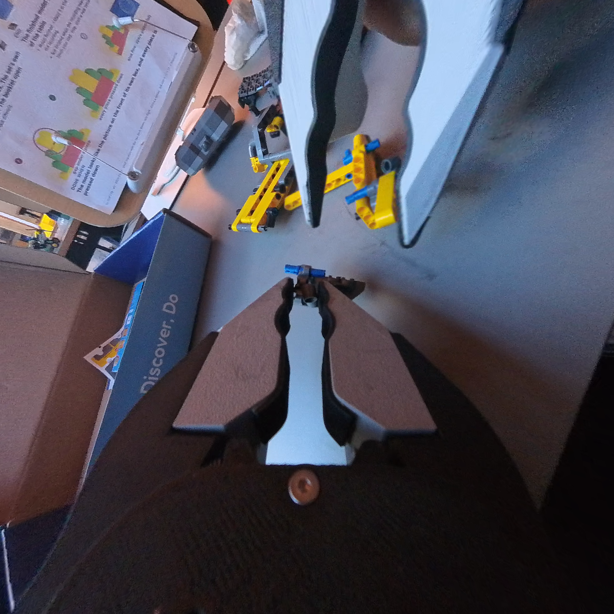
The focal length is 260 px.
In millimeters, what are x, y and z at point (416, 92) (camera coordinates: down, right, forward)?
(-72, 37, 87)

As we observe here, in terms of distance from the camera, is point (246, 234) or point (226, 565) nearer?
point (226, 565)

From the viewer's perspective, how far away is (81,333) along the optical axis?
0.365 m

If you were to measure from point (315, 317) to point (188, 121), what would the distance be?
54.6cm

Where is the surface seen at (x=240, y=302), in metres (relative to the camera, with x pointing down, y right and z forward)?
(-0.004, -0.059, 0.231)

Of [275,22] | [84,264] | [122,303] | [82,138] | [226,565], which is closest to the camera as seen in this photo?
[226,565]

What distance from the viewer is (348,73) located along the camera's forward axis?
0.124 metres

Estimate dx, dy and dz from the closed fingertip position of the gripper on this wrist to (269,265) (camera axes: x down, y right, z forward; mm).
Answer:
(-20, -32, 68)

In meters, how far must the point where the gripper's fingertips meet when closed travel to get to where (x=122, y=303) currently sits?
0.386

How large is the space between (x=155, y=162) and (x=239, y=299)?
259 mm

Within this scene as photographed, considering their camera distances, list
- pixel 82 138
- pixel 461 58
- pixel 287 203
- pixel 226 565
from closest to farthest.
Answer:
pixel 226 565 < pixel 461 58 < pixel 287 203 < pixel 82 138

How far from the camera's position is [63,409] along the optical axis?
33.5cm

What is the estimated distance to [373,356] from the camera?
85 mm

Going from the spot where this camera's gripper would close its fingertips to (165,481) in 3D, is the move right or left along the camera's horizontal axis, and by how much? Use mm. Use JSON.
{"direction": "left", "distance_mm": 29}

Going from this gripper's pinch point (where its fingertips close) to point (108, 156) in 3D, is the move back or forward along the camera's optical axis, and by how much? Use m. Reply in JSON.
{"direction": "forward", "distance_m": 0.174}

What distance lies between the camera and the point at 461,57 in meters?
0.077

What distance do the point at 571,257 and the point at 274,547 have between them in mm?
137

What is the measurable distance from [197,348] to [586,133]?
0.590 feet

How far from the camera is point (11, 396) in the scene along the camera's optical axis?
0.319 meters

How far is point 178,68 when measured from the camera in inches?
13.12

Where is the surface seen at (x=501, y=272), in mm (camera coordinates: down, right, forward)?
(-15, 86, 114)

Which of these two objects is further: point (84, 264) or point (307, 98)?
point (84, 264)

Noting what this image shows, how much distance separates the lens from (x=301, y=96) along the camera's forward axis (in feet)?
0.369

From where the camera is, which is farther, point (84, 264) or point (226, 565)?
point (84, 264)

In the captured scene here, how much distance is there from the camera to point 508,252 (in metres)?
0.115

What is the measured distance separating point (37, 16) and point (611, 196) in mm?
555

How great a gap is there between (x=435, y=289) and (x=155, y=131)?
0.392m
